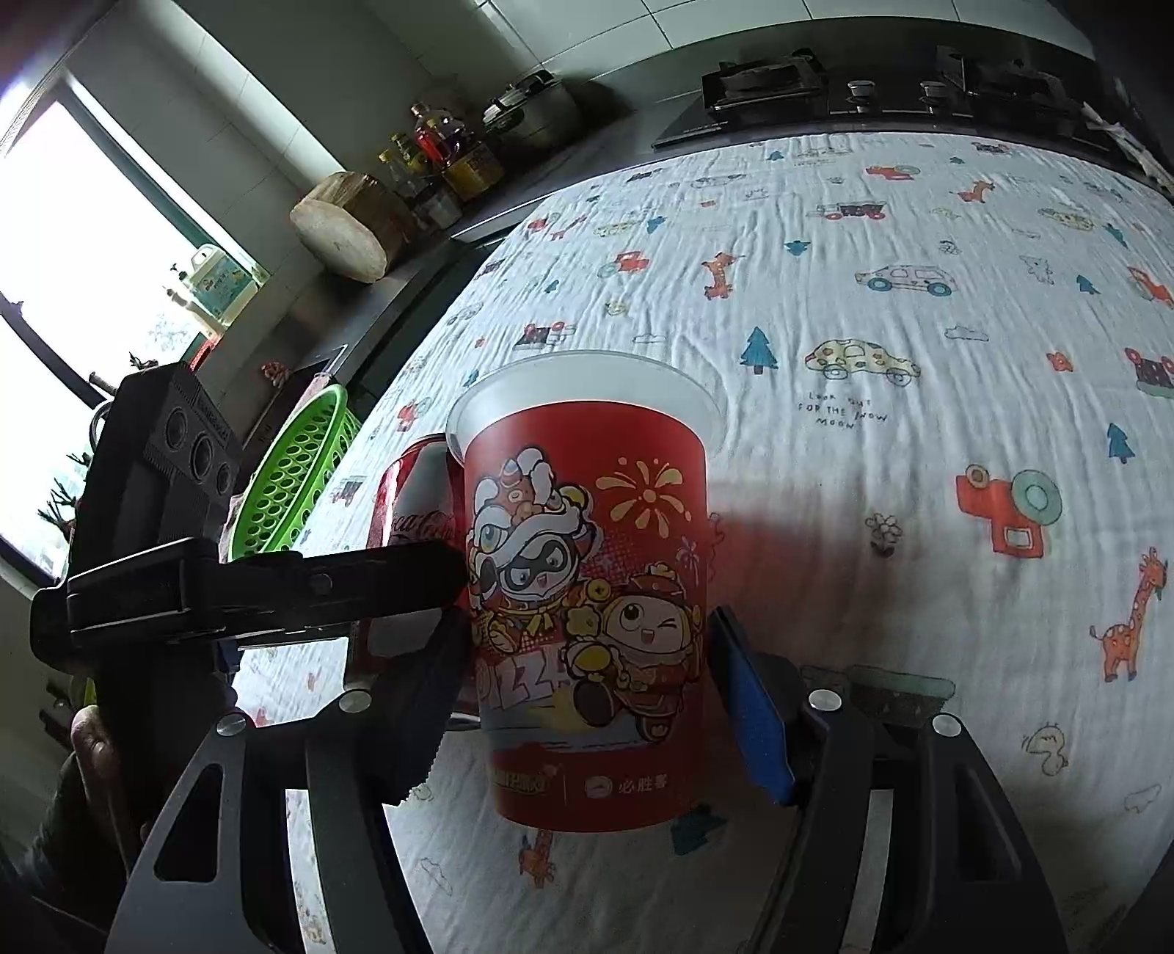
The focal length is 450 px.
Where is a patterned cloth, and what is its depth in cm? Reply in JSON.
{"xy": [927, 336], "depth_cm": 14.8}
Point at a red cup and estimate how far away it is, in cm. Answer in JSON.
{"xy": [580, 452], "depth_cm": 10.1}
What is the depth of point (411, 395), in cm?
37.2
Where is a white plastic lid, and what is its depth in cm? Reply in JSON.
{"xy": [569, 376], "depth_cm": 10.6}
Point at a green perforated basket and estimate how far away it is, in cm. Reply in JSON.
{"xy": [271, 508], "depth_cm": 54.6}
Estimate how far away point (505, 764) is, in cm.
9.3
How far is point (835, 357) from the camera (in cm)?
16.9
